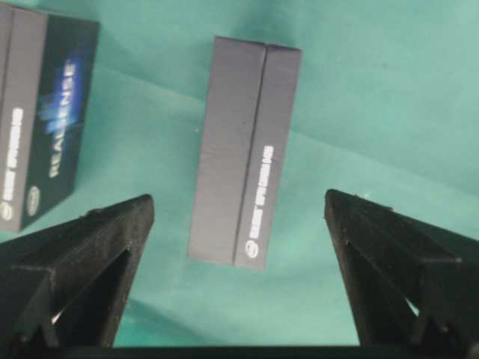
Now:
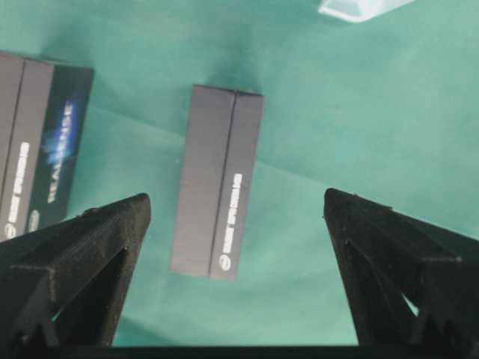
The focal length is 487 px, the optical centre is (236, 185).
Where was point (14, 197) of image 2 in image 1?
[8, 171]
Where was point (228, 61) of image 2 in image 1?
[257, 12]
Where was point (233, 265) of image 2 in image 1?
[261, 252]
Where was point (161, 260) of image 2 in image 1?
[179, 242]
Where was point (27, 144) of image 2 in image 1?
[20, 111]
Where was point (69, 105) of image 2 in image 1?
[70, 64]
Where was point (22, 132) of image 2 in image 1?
[14, 96]
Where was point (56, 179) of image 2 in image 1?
[58, 151]
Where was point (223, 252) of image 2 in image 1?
[250, 237]
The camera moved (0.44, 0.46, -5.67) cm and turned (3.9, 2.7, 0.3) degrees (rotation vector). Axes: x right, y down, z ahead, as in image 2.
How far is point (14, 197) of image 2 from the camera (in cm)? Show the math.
Match in image 1: (8, 171)
Lens distortion: small
Without the rotation = (8, 171) rotated by (-3.9, -2.7, -0.3) degrees = (-21, 206)
Parallax in x = -21 - 14 = -35 px
Pixels from centre = -21 - 236 = -257 px
Depth = (focal length * move right - pixels from centre * move ahead) / parallax = (487 * 0.44 - (-257) * (-5.67)) / (-35) = (214.28 - 1457.19) / (-35) = -1242.91 / (-35) = 35.5 cm
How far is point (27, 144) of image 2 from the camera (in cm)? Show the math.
Match in image 1: (20, 111)
Lens distortion: small
Without the rotation = (20, 111) rotated by (-3.9, -2.7, -0.3) degrees = (-7, 145)
Parallax in x = -7 - 27 = -34 px
Pixels from centre = -7 - 236 = -243 px
Depth = (focal length * move right - pixels from centre * move ahead) / parallax = (487 * 0.44 - (-243) * (-5.67)) / (-34) = (214.28 - 1377.81) / (-34) = -1163.53 / (-34) = 34.2 cm
